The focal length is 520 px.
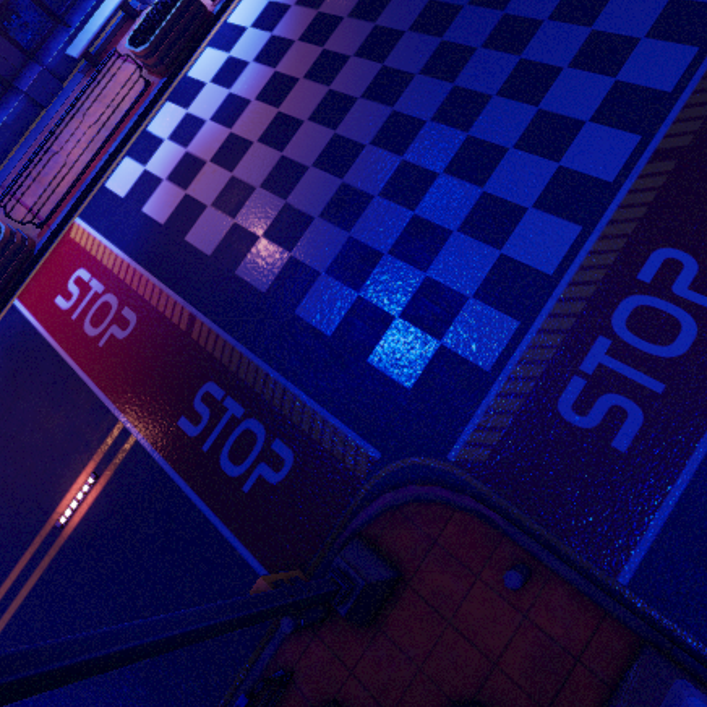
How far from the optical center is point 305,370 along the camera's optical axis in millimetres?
9345

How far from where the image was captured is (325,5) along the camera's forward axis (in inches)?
469

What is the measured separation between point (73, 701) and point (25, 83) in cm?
1537

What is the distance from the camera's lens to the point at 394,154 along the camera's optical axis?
32.5 feet

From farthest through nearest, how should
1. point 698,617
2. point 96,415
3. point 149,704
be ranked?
point 96,415
point 149,704
point 698,617

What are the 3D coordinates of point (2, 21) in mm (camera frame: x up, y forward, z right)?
(9331, 13820, -9853)

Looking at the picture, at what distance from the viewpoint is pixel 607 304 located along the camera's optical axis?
767 centimetres

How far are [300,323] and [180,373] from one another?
2755 millimetres

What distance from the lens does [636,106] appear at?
27.2 feet

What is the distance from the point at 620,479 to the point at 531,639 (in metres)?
2.33

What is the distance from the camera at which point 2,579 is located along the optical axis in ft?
35.1

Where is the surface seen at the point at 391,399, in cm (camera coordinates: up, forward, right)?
(-72, 857, 62)

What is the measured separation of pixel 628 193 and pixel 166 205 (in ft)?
31.9

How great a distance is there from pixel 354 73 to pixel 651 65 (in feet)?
18.9

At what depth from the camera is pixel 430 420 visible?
823cm

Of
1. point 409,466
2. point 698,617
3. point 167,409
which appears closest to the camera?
point 698,617

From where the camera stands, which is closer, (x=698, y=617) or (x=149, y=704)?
(x=698, y=617)

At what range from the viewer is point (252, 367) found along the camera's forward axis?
9.81 m

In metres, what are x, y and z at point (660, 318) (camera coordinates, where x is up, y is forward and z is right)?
(0.52, 7.34, 4.36)

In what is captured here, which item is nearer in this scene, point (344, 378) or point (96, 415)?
point (344, 378)

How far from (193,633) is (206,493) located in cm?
532

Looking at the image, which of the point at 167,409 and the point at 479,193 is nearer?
the point at 479,193

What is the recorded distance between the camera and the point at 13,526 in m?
11.0
